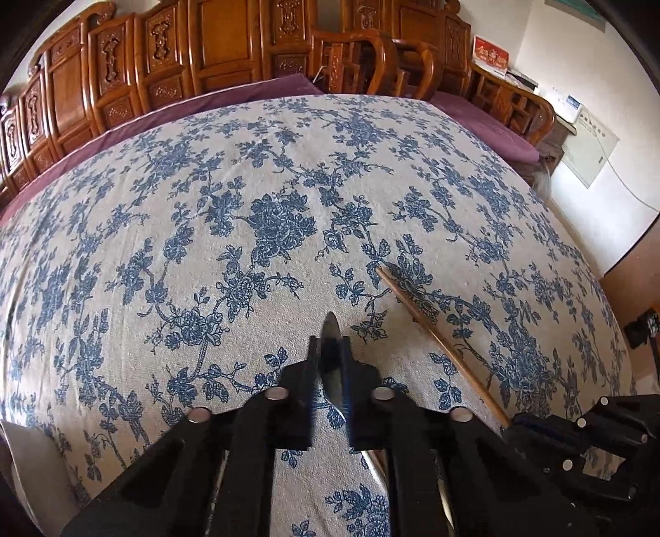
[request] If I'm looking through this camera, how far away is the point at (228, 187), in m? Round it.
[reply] 0.20m from the camera.
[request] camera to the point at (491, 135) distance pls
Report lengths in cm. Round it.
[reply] Maybe 58cm.
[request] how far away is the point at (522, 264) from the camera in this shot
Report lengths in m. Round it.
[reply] Depth: 0.18m.
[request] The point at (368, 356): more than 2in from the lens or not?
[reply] yes
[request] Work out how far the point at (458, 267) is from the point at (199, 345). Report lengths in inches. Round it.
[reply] That's roughly 7in.
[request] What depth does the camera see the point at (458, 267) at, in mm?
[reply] Approximately 170mm.
